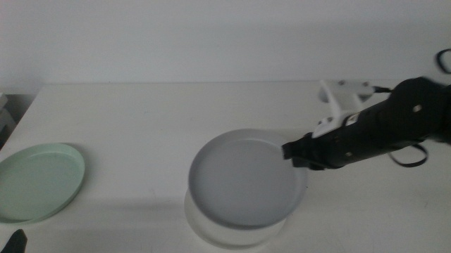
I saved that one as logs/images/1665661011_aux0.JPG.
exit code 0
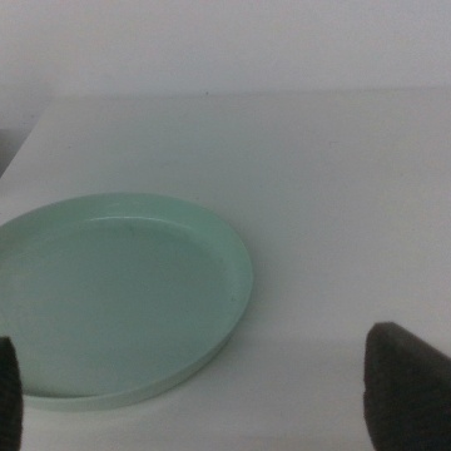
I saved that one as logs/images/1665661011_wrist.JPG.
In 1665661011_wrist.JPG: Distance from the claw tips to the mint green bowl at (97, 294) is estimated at 24.2 centimetres.
